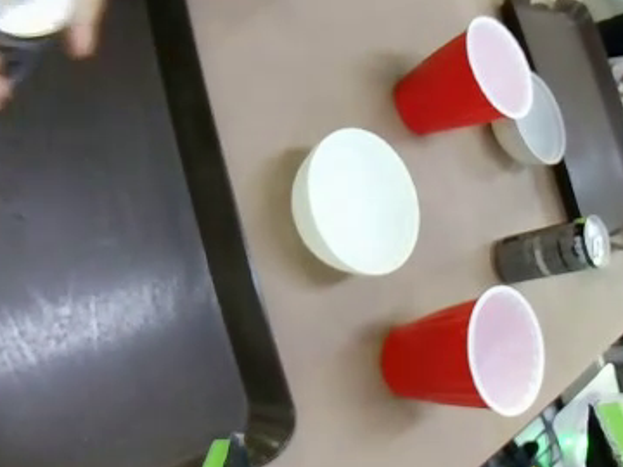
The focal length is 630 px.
**Is the right half of the image free of the red cup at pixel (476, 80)?**
No.

**Of left or right, which half of the picture contains the red cup?**
Right.

